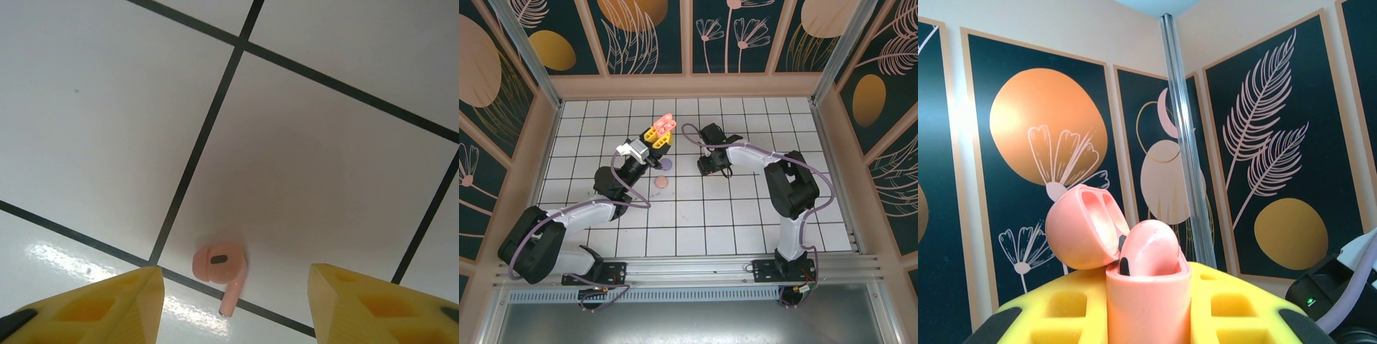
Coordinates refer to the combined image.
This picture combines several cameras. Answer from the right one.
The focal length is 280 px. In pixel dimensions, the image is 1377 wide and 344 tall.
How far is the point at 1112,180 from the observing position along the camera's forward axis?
0.70m

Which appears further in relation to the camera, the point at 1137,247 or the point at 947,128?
the point at 947,128

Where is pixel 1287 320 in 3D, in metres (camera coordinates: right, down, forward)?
(0.031, 0.033, 0.063)

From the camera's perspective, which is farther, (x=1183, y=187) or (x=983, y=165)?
(x=1183, y=187)

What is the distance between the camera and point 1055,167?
602 mm

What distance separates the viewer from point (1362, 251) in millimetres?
212

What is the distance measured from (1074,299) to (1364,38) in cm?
75.3

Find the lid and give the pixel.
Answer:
[1082, 228]

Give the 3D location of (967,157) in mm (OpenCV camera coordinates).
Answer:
(-311, -28, 491)

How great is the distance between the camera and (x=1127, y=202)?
723mm

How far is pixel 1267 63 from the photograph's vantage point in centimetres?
71.9

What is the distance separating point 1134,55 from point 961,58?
1.484 feet

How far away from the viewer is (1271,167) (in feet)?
2.40

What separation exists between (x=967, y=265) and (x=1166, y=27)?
847 mm

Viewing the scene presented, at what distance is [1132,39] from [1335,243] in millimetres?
747

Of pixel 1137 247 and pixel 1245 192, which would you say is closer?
pixel 1137 247

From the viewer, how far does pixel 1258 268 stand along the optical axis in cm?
77.2

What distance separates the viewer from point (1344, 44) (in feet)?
1.97
